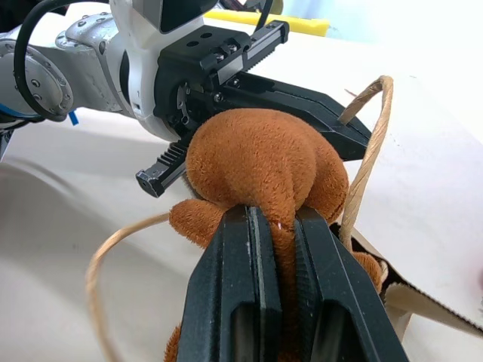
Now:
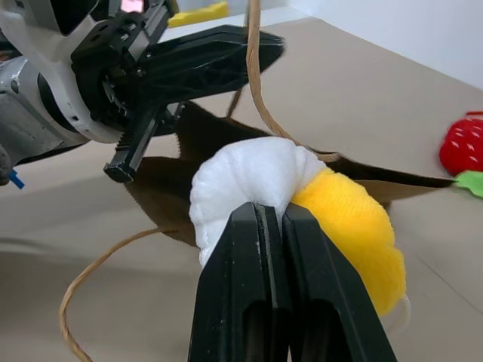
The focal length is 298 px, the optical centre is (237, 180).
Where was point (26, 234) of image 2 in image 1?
[61, 170]
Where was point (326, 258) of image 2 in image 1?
on the gripper
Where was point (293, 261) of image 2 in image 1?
on the gripper
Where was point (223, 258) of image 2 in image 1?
on the gripper
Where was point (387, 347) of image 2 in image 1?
on the gripper
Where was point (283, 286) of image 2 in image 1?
on the gripper
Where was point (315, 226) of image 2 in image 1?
on the gripper
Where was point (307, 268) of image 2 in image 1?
on the gripper
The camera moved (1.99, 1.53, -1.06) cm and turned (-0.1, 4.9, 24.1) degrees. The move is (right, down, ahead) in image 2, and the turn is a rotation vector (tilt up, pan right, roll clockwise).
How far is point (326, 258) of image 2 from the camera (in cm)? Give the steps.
Same point in image 1: it moves with the camera, so can't triangulate
Depth by eye ≈ 6.5 cm
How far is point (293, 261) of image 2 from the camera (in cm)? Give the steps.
Same point in image 1: it moves with the camera, so can't triangulate
Depth by eye ≈ 6.5 cm
